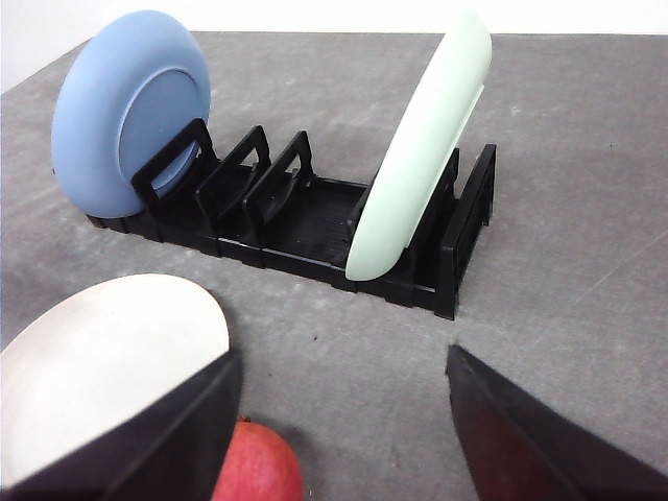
In this image, the depth of the surface at x=524, y=286 is roughly 37cm.
In this image, the depth of the white plate at x=105, y=356 is roughly 39cm.
In this image, the depth of the rack at x=304, y=231 is roughly 45cm.
In this image, the depth of the surface at x=26, y=36 is roughly 87cm.
